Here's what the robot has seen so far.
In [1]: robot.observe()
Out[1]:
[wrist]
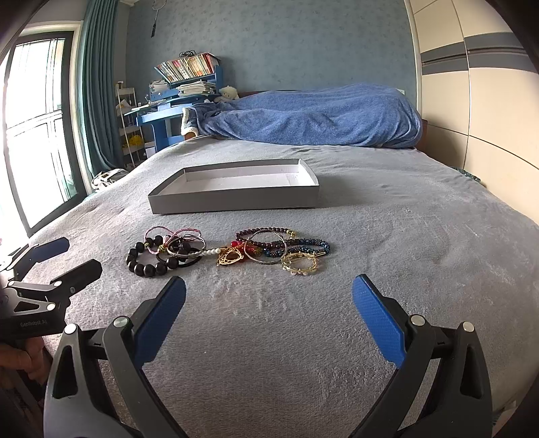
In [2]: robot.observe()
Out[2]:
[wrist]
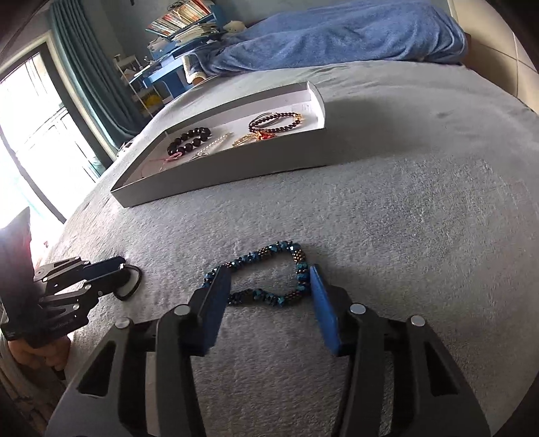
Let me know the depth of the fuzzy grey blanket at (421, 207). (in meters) About 0.116 metres.
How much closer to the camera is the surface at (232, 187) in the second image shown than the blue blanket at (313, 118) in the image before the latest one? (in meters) 0.793 metres.
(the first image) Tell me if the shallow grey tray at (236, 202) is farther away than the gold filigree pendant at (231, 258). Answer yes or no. Yes.
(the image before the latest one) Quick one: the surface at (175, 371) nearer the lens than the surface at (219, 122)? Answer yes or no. Yes.
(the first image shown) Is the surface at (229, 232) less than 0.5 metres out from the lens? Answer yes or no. Yes.
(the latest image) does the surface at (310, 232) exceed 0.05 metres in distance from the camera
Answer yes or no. Yes.
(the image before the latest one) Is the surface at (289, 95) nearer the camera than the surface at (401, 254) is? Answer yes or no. No.
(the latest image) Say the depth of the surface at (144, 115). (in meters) About 1.716 metres.
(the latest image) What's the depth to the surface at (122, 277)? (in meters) About 0.155 metres.
